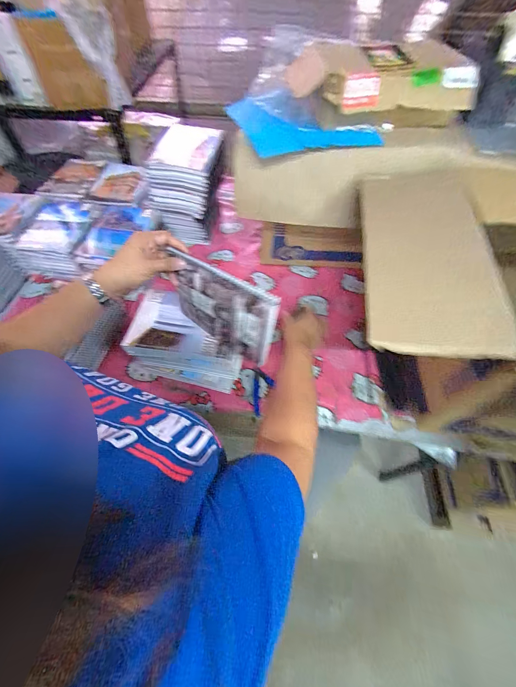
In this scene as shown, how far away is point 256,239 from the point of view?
0.892m

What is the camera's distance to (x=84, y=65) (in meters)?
0.878

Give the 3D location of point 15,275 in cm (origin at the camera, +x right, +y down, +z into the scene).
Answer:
(-67.0, -18.2, 75.2)

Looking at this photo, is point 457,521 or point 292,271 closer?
point 292,271

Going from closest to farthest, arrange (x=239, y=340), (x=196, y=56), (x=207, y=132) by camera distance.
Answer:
(x=239, y=340)
(x=207, y=132)
(x=196, y=56)

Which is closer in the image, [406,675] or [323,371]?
[323,371]

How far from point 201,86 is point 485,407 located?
2055 mm

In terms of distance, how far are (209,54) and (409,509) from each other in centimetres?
234.8

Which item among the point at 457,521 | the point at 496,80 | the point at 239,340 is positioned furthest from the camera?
the point at 457,521

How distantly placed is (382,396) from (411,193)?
0.414 m

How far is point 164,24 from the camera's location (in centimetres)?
139.8

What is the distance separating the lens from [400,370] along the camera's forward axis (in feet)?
2.039

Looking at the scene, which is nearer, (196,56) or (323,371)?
(323,371)

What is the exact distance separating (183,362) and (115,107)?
37.60 inches

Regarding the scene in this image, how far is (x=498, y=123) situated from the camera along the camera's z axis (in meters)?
0.606

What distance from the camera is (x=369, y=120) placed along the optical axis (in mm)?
574

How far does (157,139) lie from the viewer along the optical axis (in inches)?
55.47

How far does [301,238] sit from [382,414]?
476 millimetres

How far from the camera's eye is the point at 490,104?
587 mm

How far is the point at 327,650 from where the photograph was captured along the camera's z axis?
900 mm

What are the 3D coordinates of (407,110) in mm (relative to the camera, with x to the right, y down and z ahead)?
(275, -426, 554)

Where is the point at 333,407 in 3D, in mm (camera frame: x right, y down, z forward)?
(161, 143, 596)

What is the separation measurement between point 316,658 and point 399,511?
569 millimetres
